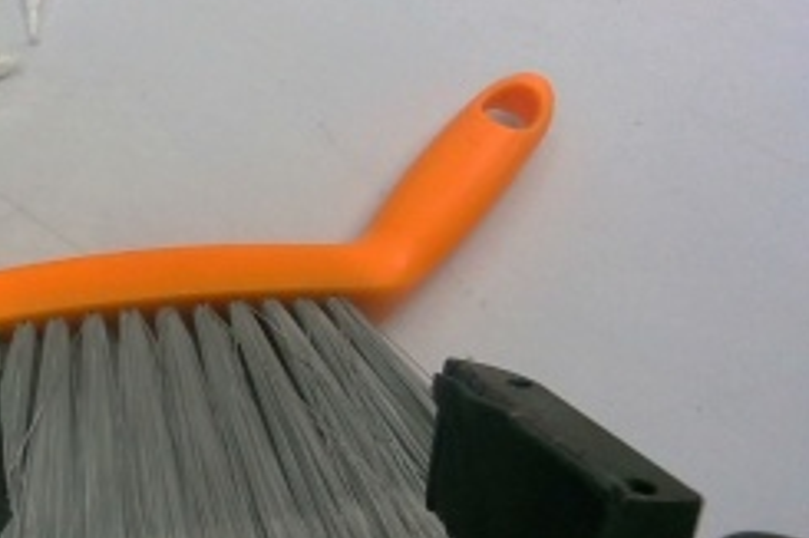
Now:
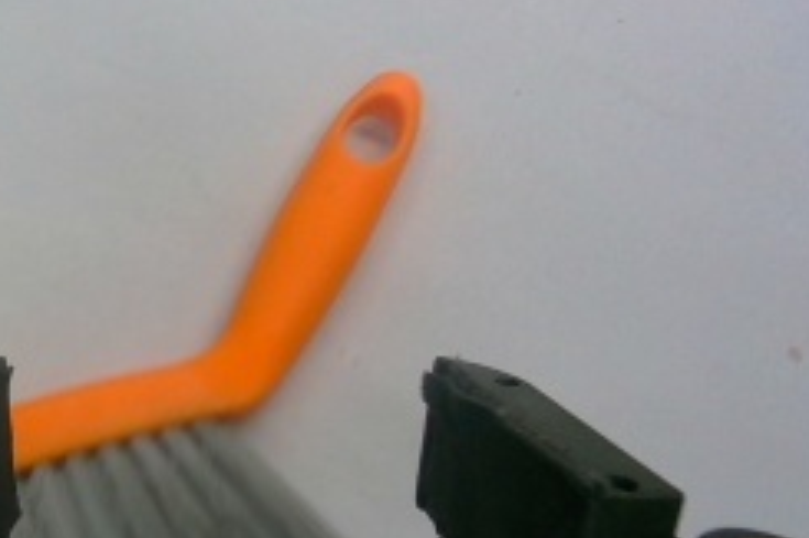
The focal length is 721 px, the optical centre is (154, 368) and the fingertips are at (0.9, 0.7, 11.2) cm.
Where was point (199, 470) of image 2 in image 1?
[335, 348]
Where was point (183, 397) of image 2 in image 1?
[334, 274]
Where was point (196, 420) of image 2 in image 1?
[338, 302]
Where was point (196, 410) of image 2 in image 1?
[346, 287]
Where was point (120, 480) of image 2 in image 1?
[254, 341]
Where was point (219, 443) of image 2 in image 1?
[356, 330]
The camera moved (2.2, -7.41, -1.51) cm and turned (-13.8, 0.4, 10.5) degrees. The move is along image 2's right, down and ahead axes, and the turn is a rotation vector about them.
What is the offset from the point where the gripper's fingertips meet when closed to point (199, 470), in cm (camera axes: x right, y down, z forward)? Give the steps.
Match in image 1: (335, 348)
Lens distortion: small
With the camera's turn undone = (335, 348) rotated by (13.8, -0.4, -10.5) degrees = (314, 136)
Parallax in y = 136 - 470 = -334 px
Pixels from centre = 136 - 368 = -232 px
Depth = (focal length · move down - pixels from centre · move ahead) / parallax = (721 · (-7.41) - (-232) · (-1.51)) / (-334) = (-5342.61 - 350.32) / (-334) = -5692.93 / (-334) = 17.0 cm
Right of the camera = (x - centre x) · depth / focal length = (199 - 154) · 17.0 / 721 = 1.1 cm
Down from the camera = (y - centre y) · depth / focal length = (470 - 368) · 17.0 / 721 = 2.4 cm
Offset = (right, down, depth) - fingertips = (1.1, 2.4, 17.0) - (0.9, 0.7, 11.2) = (0.2, 1.7, 5.8) cm
If I closed now, would that point be between the fingertips? no
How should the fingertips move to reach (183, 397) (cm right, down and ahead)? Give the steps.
Match in image 1: (334, 274)
Lens distortion: small
With the camera's turn undone = (334, 274) rotated by (13.8, -0.4, -10.5) degrees = (303, 55)
Parallax in y = 55 - 397 = -342 px
Pixels from centre = 55 - 368 = -313 px
Depth = (focal length · move down - pixels from centre · move ahead) / parallax = (721 · (-7.41) - (-313) · (-1.51)) / (-342) = (-5342.61 - 472.63) / (-342) = -5815.24 / (-342) = 17.0 cm
Right of the camera = (x - centre x) · depth / focal length = (183 - 154) · 17.0 / 721 = 0.7 cm
Down from the camera = (y - centre y) · depth / focal length = (397 - 368) · 17.0 / 721 = 0.7 cm
Offset = (right, down, depth) - fingertips = (0.7, 0.7, 17.0) - (0.9, 0.7, 11.2) = (-0.2, 0.0, 5.8) cm
If I closed now, would that point be between the fingertips? no
